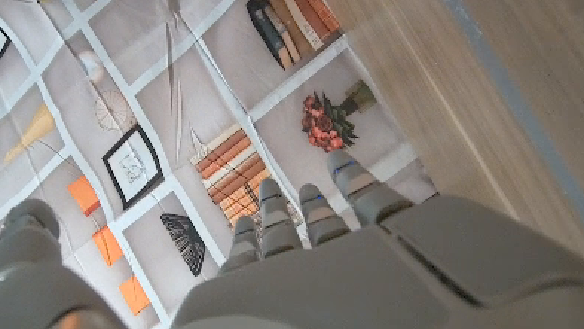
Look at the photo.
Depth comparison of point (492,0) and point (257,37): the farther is point (257,37).
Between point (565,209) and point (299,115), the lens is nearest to point (565,209).
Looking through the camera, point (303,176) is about 21 inches away.
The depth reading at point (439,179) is 20 inches.
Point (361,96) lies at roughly 21 inches from the camera.
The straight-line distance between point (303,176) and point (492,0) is 13 inches.
